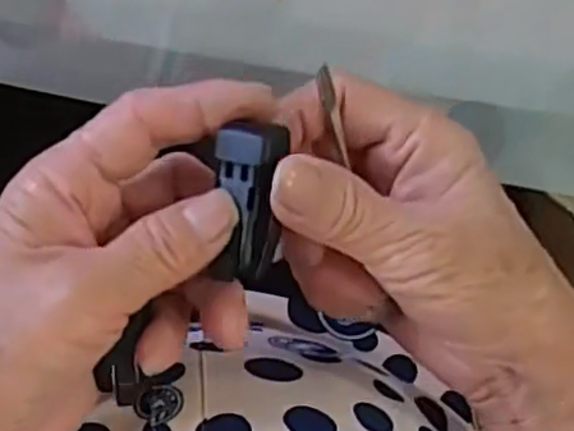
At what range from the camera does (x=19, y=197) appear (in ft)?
0.754

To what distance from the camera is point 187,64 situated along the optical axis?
315 millimetres

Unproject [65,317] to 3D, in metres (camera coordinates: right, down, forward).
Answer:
(-0.062, 0.029, 0.212)

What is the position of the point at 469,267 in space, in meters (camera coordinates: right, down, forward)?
(0.054, 0.017, 0.251)

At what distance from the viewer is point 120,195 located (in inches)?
10.10

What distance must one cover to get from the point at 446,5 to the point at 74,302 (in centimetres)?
20.2

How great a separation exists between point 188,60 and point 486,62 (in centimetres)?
11.9

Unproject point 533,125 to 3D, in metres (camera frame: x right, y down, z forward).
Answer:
(0.099, -0.034, 0.348)

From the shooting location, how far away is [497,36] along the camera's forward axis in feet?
1.118

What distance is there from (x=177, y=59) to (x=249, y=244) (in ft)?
0.329

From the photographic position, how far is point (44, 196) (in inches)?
9.11

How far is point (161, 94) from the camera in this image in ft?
0.804

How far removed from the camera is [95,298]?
21.6 centimetres

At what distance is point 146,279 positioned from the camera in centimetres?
22.8

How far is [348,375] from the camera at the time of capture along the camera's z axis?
31.0cm
